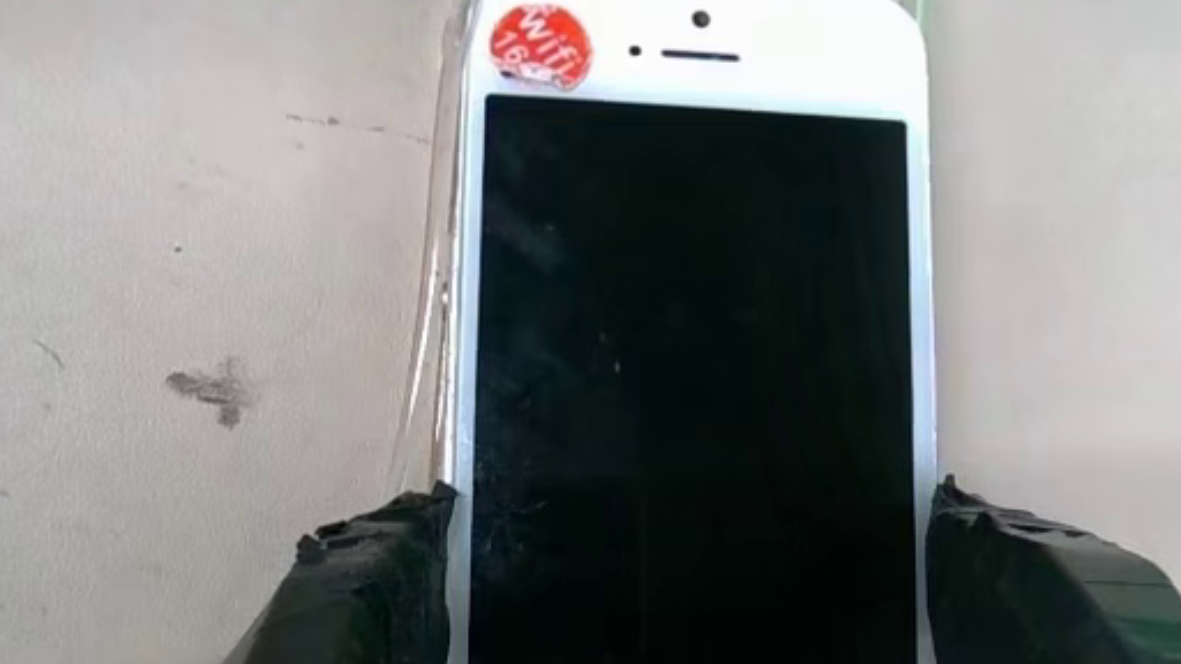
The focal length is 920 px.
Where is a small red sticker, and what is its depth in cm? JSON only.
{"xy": [531, 44], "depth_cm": 10.0}
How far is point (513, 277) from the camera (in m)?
0.10
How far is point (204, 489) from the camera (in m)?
0.10
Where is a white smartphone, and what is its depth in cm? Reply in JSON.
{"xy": [695, 508], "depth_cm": 9.6}
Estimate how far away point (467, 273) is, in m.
0.10
